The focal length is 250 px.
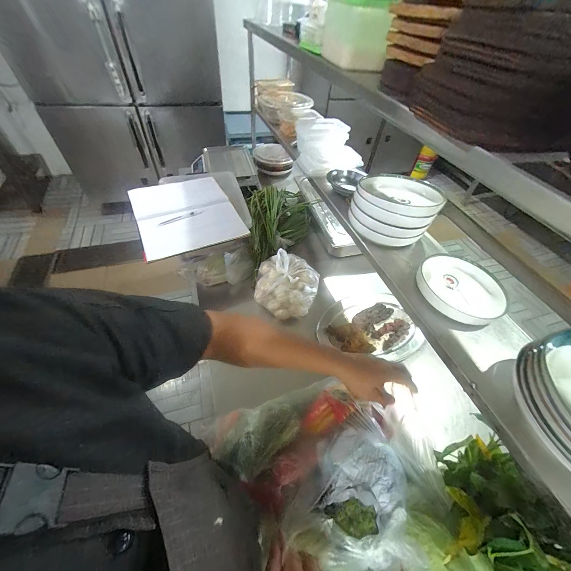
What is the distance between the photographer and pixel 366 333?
841mm

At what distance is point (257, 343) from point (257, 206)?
734 millimetres

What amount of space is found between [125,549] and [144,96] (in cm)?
185.4

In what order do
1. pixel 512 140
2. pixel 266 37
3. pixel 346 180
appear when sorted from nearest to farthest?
pixel 512 140
pixel 346 180
pixel 266 37

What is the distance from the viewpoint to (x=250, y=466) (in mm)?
447

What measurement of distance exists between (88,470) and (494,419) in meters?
0.532

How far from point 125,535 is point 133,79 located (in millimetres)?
1811

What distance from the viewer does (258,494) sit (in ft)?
1.346

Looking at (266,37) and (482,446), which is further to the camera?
(266,37)

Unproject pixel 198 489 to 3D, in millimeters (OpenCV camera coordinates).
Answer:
(-91, 214, 263)

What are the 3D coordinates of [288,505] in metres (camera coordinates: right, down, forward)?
(0.005, 0.342, 0.391)

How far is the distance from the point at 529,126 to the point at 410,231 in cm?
29.8

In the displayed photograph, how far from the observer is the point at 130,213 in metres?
1.918

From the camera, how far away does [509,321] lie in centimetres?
51.3

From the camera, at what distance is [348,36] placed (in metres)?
0.513

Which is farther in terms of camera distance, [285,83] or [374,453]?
[285,83]

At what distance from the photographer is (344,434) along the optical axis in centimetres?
45.5

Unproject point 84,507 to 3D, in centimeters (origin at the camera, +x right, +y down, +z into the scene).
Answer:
(-12.7, 14.0, 15.9)

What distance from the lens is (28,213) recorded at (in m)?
1.819

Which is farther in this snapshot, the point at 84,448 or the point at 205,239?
the point at 205,239

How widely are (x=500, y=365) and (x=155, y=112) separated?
1962 millimetres

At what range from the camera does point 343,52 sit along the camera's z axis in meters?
0.536

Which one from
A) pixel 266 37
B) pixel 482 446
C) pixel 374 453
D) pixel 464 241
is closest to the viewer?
pixel 374 453
